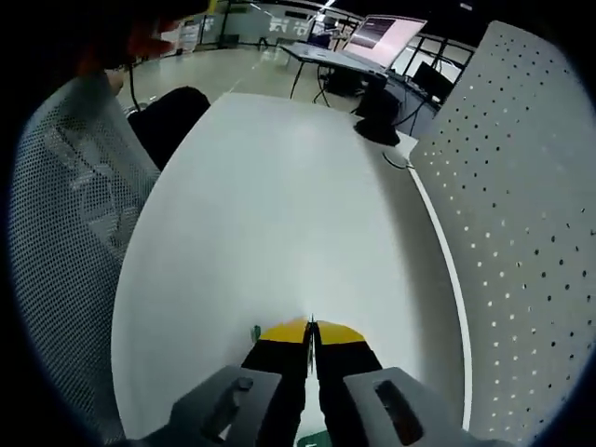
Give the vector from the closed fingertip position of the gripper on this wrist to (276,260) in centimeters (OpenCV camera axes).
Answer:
(-4.0, -2.8, 3.7)

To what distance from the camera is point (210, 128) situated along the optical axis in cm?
24.4

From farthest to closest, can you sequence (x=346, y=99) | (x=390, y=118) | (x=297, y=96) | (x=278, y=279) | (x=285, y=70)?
(x=285, y=70) > (x=346, y=99) > (x=297, y=96) > (x=390, y=118) > (x=278, y=279)

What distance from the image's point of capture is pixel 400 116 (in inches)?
73.25

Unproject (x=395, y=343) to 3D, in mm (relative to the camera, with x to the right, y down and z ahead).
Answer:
(79, 106, 148)

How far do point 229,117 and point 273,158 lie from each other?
13.4 cm

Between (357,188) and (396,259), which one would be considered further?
(357,188)

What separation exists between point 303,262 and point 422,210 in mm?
209

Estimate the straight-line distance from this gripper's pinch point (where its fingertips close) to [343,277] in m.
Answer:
0.050

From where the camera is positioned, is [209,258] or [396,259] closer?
[209,258]

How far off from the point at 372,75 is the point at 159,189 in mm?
542

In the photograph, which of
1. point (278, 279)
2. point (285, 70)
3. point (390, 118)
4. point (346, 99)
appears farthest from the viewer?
point (285, 70)

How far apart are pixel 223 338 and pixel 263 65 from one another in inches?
187.91

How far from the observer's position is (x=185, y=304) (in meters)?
0.122

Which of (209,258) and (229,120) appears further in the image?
(229,120)

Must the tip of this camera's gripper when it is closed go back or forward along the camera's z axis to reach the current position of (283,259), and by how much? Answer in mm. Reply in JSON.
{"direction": "forward", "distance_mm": 40}

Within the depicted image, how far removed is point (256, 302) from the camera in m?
0.141

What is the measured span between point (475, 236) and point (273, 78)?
12.066ft

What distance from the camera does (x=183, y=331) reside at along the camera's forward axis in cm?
11.1

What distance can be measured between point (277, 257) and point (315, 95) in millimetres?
3101

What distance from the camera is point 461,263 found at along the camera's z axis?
7.81 inches

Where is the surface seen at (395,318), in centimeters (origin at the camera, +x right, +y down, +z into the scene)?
(8.2, 8.6, 16.3)

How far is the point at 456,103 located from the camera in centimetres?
19.6

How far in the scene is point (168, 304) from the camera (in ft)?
0.384

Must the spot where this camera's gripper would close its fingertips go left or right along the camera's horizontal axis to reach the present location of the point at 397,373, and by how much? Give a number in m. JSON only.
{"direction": "right", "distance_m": 0.019}

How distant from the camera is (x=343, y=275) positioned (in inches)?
6.87

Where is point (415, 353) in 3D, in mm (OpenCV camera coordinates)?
(105, 123, 145)
